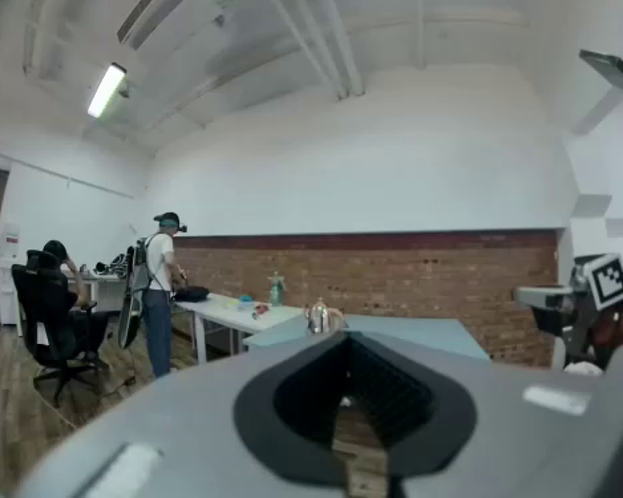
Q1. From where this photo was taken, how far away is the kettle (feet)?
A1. 3.4

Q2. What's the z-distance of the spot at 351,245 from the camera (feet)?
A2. 5.2

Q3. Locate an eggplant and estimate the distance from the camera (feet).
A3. Not in view

